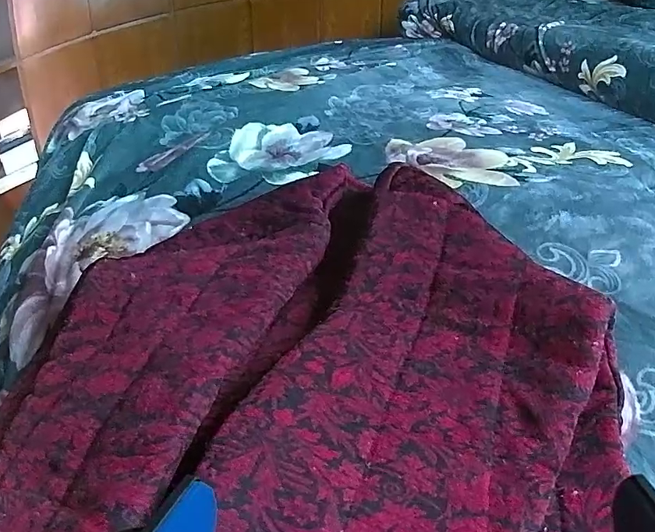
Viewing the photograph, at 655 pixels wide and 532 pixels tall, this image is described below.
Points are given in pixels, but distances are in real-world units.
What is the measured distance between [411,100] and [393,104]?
49 millimetres

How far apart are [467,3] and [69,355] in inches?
55.41

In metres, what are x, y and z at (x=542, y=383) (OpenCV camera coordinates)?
(0.103, 0.055, 0.209)

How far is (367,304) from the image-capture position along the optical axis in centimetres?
27.2

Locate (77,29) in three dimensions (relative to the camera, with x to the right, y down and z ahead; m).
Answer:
(-1.101, -1.042, 1.671)

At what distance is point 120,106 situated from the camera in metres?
0.861

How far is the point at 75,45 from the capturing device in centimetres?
170.1

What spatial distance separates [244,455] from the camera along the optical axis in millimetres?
162

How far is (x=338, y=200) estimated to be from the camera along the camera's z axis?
1.325ft

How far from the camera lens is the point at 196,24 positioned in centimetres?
191.9

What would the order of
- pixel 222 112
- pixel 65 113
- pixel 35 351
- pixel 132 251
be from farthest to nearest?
pixel 65 113 → pixel 222 112 → pixel 132 251 → pixel 35 351

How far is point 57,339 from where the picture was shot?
10.71 inches

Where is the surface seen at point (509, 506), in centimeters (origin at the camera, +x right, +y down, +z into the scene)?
(7.0, 9.4, 16.0)

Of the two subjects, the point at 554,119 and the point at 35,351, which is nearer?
the point at 35,351

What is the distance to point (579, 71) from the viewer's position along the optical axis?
0.879m

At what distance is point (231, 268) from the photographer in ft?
1.015

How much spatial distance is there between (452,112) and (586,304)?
0.594 m

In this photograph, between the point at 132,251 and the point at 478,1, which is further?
the point at 478,1

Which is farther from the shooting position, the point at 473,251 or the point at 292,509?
the point at 473,251

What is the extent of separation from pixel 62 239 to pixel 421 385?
1.410ft

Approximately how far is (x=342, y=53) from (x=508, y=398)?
44.49 inches

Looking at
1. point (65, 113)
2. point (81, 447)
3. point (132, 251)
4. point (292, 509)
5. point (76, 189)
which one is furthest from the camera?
point (65, 113)

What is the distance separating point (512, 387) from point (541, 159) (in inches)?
17.47
